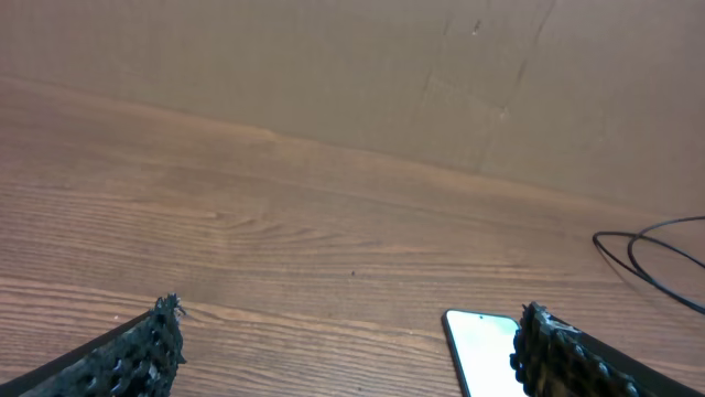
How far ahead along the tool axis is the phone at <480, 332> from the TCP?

0.165 m

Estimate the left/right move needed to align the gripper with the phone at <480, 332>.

0.115 m to the right

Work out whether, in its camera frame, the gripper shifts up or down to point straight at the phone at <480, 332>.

down

